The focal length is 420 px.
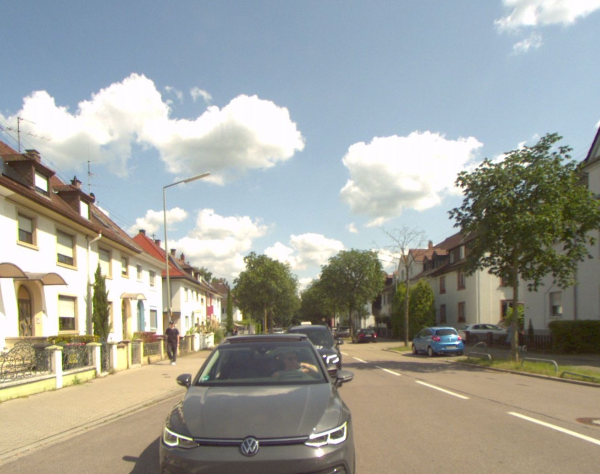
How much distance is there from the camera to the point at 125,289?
2449 centimetres

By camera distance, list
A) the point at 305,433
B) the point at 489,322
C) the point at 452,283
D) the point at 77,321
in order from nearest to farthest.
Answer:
the point at 305,433 < the point at 77,321 < the point at 489,322 < the point at 452,283

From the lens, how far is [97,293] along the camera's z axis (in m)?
19.4

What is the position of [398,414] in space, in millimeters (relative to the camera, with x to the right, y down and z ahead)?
(1841, 3299, 7421)

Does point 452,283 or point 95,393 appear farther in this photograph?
point 452,283

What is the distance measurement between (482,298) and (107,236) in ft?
98.5

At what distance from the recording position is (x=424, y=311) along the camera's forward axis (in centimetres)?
3724

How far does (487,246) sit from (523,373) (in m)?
4.96

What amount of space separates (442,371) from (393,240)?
1320 cm

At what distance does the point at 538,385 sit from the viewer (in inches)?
447

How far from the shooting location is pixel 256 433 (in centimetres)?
313

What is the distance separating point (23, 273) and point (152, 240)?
30.4 m

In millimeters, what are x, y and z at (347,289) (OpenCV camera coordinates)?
(5215, 6121, 47474)

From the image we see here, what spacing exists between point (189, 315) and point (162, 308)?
9.12 meters

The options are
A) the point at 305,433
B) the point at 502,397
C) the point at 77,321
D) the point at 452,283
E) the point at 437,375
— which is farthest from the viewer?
the point at 452,283

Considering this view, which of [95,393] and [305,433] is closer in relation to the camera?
[305,433]

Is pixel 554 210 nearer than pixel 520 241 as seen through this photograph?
Yes

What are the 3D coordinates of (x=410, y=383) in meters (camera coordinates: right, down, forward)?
(3.12, 4.15, 11.52)

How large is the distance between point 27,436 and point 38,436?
0.57 ft

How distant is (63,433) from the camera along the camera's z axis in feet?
19.7

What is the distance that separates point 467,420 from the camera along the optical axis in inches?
267

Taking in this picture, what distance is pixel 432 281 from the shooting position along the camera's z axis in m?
47.1

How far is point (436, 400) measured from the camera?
8783mm
